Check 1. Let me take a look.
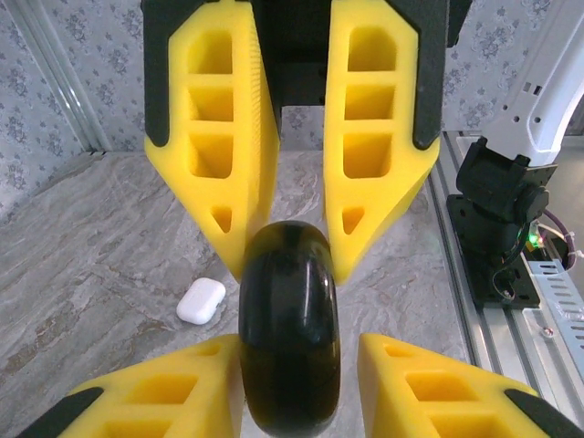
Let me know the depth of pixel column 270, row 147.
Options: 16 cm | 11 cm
11 cm
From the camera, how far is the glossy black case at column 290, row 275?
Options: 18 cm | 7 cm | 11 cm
7 cm
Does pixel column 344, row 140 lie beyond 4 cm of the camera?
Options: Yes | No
Yes
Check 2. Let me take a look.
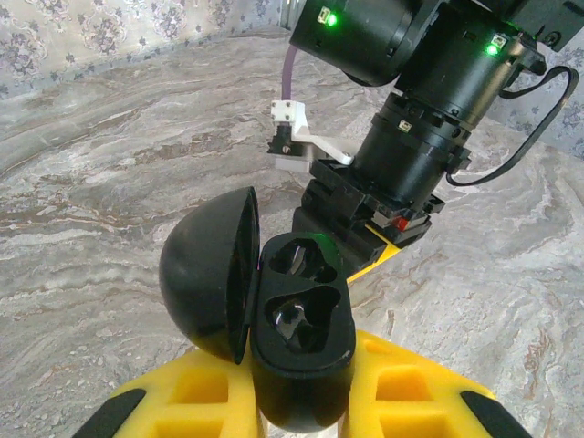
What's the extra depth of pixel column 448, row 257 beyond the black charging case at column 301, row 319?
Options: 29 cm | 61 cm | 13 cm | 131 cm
29 cm
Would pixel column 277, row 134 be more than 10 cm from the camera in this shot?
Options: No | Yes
Yes
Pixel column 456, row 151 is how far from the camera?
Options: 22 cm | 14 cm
22 cm
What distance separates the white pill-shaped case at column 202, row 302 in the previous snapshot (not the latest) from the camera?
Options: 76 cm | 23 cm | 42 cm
42 cm
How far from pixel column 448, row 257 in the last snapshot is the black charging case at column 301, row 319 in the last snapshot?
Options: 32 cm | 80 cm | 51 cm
32 cm
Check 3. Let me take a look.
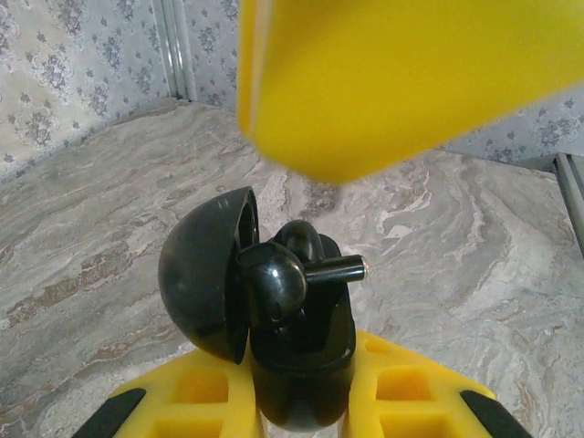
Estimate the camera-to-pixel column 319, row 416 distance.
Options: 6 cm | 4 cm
6 cm
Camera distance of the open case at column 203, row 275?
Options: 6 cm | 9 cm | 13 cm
6 cm
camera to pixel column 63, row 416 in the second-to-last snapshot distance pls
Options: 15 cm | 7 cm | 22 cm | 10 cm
22 cm
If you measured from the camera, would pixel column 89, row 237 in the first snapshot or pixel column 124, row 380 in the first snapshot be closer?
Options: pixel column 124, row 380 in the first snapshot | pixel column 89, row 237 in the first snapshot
pixel column 124, row 380 in the first snapshot
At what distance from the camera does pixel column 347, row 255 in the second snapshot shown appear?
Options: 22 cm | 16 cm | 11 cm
22 cm
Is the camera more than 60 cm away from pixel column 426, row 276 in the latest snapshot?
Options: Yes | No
No
